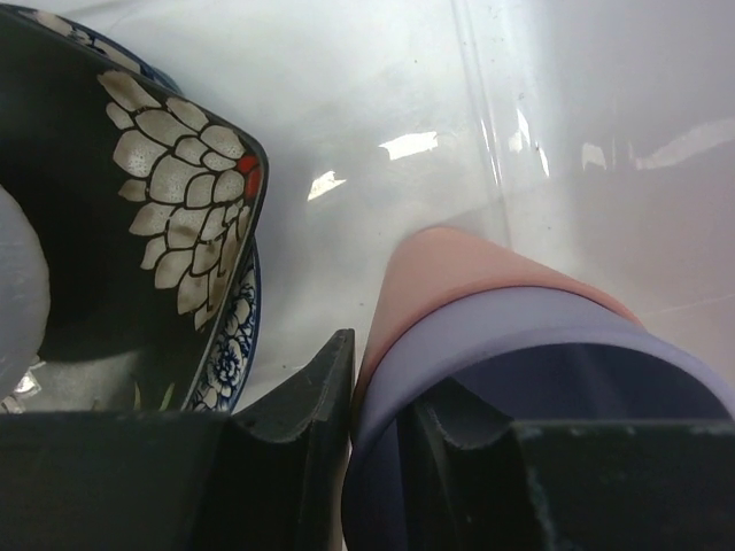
What is the projected distance from the fingertips to the dark floral plate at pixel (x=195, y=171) along the approach direction?
Answer:
2.4 inches
What left-right shift would put the TCP in line with the dark floral plate?
Answer:
2.7 inches to the left
